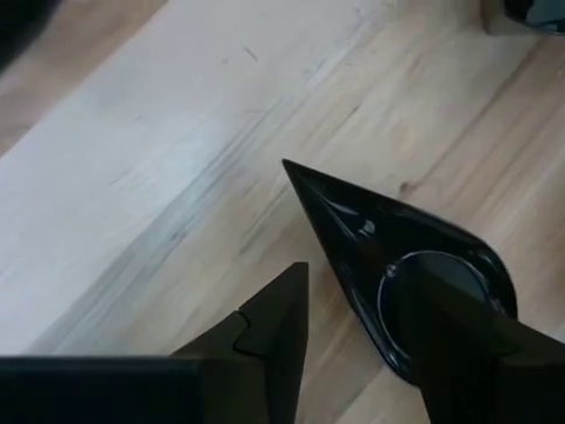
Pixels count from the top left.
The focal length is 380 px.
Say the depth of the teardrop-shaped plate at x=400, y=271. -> About 0.100 m.
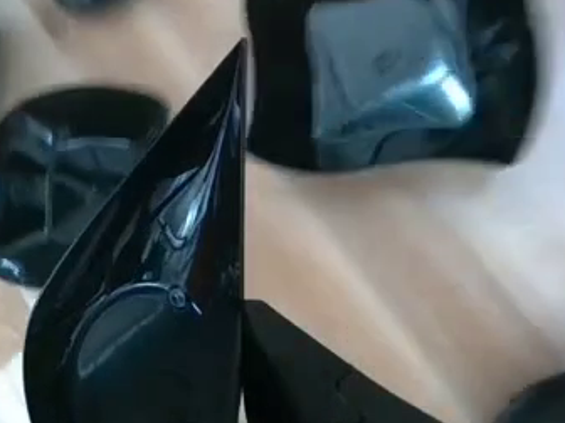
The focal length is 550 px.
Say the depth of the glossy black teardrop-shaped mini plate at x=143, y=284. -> About 0.108 m.
